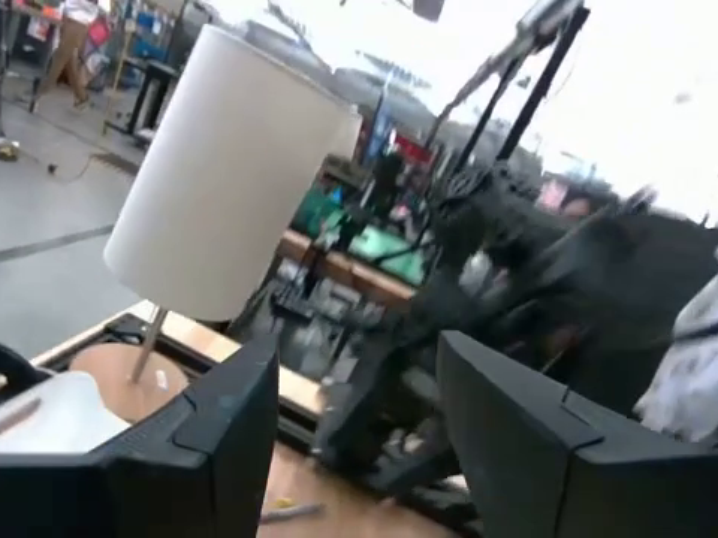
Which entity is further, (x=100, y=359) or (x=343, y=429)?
(x=343, y=429)

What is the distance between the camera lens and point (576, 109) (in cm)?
470.5

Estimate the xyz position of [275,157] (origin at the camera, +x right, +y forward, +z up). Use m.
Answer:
(-0.075, 0.432, 0.100)

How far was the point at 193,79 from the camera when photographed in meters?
0.408

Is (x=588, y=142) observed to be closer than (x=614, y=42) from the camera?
No

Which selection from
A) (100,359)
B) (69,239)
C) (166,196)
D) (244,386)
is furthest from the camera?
(69,239)

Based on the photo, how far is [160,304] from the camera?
1.475 feet

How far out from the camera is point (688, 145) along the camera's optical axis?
172.94 inches

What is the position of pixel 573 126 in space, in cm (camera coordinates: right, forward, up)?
(201.4, 475.0, 134.9)

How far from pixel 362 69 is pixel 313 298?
307.4cm

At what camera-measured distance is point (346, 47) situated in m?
5.001

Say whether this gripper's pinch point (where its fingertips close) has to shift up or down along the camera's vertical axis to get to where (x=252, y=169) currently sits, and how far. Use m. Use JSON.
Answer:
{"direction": "up", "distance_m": 0.109}

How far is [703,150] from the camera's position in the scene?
4.346m

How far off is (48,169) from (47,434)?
4.076m

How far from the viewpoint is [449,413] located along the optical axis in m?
0.099

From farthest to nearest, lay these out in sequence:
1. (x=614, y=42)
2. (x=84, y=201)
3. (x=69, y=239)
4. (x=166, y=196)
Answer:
(x=614, y=42) → (x=84, y=201) → (x=69, y=239) → (x=166, y=196)

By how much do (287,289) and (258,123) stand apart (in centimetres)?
248.6

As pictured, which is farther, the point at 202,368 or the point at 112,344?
the point at 202,368

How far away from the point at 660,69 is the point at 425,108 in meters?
1.974

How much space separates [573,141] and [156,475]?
5315mm

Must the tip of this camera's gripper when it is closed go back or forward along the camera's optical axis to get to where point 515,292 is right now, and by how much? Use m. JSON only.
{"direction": "forward", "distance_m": 0.236}

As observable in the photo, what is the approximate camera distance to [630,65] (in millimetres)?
4287

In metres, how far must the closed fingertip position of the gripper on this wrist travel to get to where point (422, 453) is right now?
0.219

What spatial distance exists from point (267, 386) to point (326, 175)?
2.420 m

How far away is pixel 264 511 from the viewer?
1.651 ft

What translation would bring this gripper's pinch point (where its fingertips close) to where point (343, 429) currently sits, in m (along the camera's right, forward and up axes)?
(-0.022, 0.514, -0.188)

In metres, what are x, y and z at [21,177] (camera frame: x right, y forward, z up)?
(-2.456, 3.314, 0.671)
